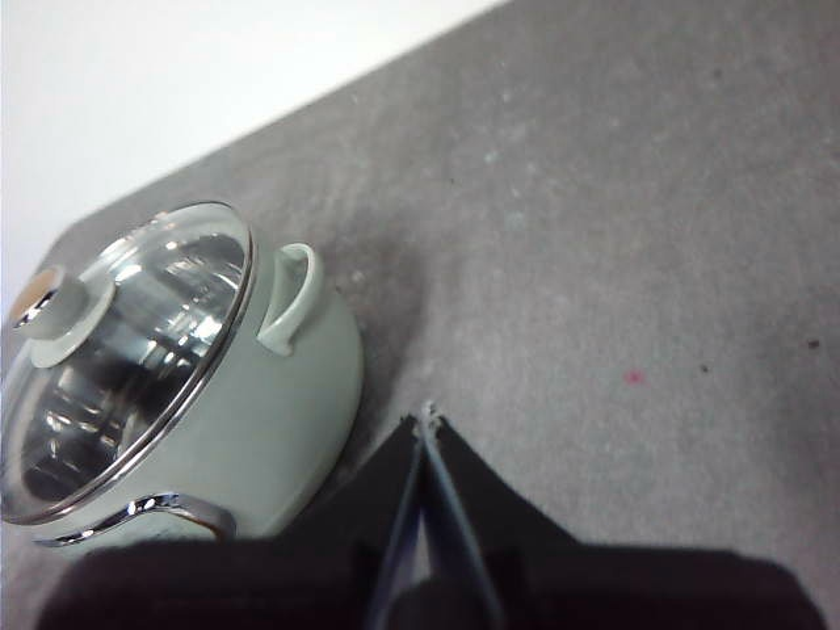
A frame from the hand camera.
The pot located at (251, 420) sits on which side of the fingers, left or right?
Left, as far as I can tell.

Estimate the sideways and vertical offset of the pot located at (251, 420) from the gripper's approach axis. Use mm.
It's 103 millimeters to the left and 110 millimeters down in the gripper's frame.

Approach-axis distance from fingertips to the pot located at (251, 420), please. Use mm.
Still 183 millimeters.

